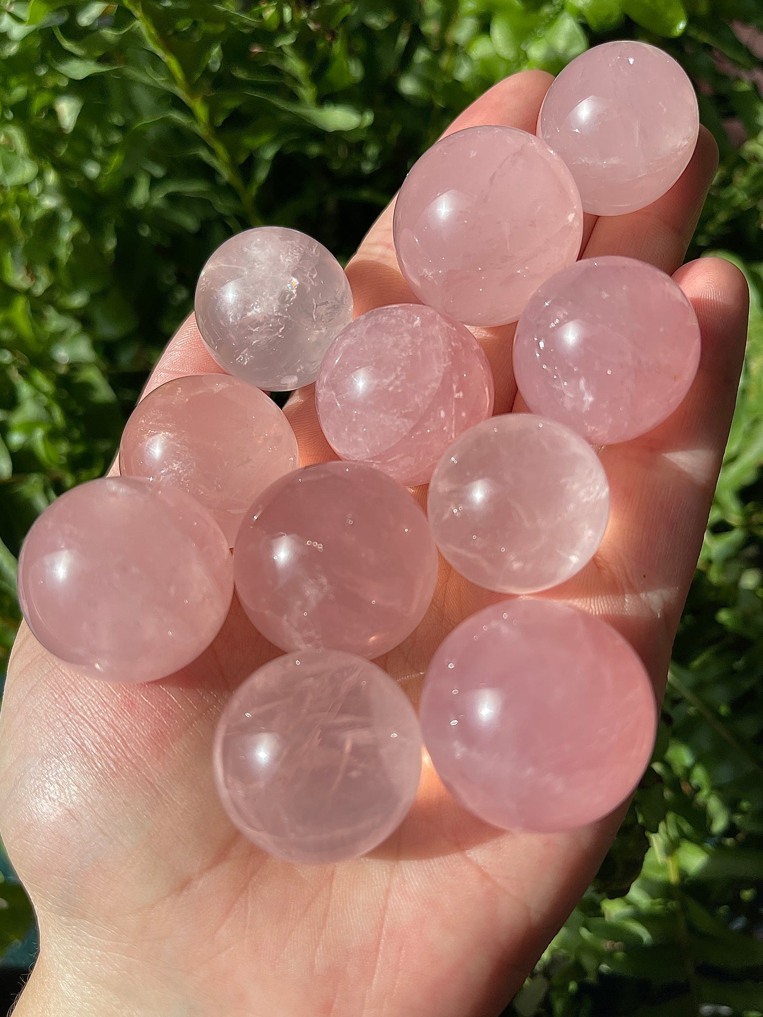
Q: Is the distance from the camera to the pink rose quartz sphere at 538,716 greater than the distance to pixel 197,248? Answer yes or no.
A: No
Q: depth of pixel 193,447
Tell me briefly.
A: Close to 19.9 cm.
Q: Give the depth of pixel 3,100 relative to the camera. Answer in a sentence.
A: It's roughly 22.3 cm from the lens.
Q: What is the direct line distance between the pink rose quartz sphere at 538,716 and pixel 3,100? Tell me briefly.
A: About 14.1 cm, straight-line.
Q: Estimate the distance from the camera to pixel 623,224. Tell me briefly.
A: Estimated at 22.8 cm.
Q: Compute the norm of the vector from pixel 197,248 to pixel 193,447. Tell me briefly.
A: roughly 6.8 cm
